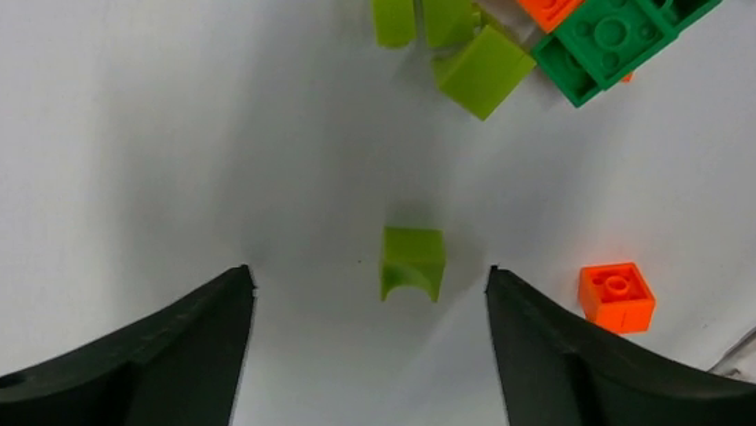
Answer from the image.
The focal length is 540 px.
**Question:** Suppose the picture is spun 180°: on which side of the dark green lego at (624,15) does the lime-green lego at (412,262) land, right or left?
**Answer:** Right

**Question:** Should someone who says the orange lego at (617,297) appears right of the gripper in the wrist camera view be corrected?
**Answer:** No

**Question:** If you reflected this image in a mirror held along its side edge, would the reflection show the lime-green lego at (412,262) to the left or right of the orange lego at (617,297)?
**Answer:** Right

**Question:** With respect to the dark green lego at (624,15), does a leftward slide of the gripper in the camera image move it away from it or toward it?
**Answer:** Away from it

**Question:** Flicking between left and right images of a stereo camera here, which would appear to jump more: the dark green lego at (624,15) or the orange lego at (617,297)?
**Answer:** The dark green lego

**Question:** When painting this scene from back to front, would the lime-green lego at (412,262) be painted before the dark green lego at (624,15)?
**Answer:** Yes

